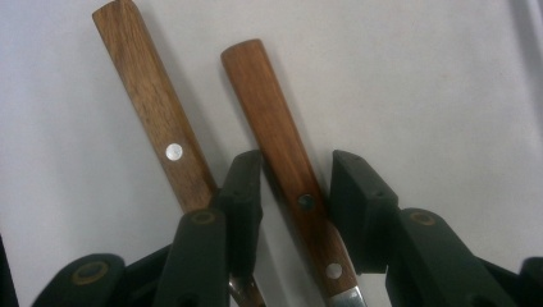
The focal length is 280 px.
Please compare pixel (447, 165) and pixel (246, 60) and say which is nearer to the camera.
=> Pixel (246, 60)
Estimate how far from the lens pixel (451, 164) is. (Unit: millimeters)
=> 112 mm
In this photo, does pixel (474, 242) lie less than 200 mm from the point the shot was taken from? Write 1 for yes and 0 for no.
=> 1
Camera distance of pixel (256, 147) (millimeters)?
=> 111 mm
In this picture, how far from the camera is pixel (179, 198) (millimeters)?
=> 96 mm
